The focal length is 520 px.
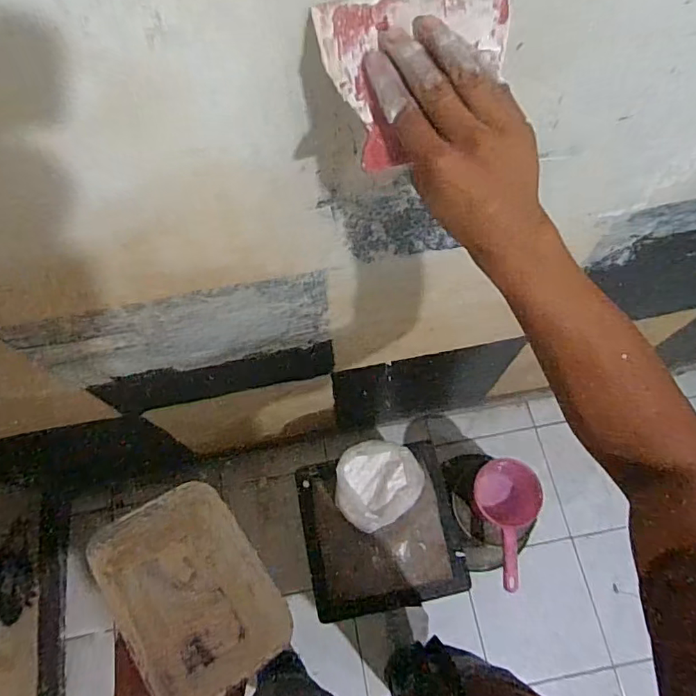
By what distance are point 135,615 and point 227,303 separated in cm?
35.7

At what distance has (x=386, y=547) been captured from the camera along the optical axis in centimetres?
96.4

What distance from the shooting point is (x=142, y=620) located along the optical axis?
1.467 feet

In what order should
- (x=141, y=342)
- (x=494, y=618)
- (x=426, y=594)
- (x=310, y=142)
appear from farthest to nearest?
(x=494, y=618) → (x=426, y=594) → (x=141, y=342) → (x=310, y=142)

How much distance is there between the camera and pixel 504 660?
1243mm

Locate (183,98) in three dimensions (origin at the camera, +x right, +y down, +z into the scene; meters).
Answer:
(-0.119, -0.181, 0.380)

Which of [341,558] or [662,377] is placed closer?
[662,377]

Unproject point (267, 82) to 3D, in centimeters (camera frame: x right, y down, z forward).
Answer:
(-5.9, -19.4, 38.2)

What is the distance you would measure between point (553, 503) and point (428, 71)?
1278mm

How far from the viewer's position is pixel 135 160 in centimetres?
42.4

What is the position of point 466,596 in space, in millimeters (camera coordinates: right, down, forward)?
(295, 618, 1303)

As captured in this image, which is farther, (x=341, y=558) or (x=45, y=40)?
(x=341, y=558)

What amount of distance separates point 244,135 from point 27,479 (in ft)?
3.220

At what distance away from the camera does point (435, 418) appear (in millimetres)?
1462

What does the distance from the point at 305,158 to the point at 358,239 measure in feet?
0.482

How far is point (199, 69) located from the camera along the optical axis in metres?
0.362

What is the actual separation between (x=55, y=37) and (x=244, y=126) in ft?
0.441

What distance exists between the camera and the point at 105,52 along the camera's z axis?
33.7 centimetres

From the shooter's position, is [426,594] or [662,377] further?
[426,594]

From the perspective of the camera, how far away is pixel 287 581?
1273mm

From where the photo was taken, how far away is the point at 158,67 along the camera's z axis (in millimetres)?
354

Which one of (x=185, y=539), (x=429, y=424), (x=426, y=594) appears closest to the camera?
(x=185, y=539)

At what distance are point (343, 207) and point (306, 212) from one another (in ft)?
0.126
